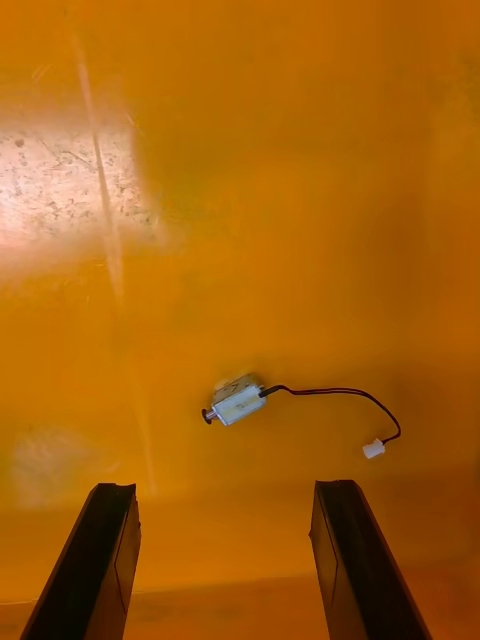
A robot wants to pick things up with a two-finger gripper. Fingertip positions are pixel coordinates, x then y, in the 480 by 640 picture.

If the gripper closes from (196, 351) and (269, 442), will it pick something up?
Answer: Yes

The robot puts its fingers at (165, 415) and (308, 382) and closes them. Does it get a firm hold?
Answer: No

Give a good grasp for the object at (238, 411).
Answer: [[220, 362], [260, 426]]

